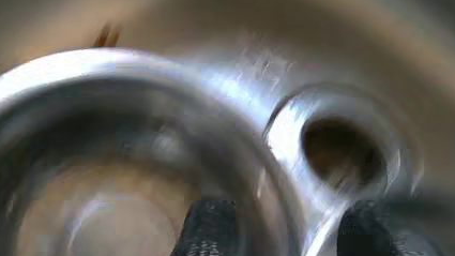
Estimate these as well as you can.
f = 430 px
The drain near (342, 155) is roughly 5 cm across.
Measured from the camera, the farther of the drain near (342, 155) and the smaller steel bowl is the drain.
